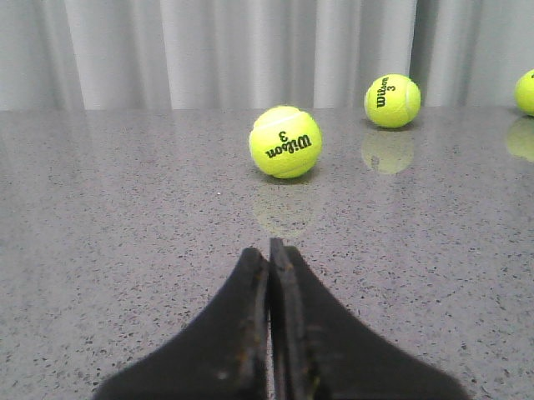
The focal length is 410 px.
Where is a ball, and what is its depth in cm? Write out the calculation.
Pixel: (286, 137)
Edge pixels: (249, 142), (321, 142)
Span in the image = 321 − 249 = 72 px
Physical span ≈ 6.5 cm
Distance from the camera = focal length × physical span / span in the image = 410 × 6.5 / 72 = 37.0 cm
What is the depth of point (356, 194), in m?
0.354
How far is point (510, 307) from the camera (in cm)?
22.1
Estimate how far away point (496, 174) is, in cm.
38.8
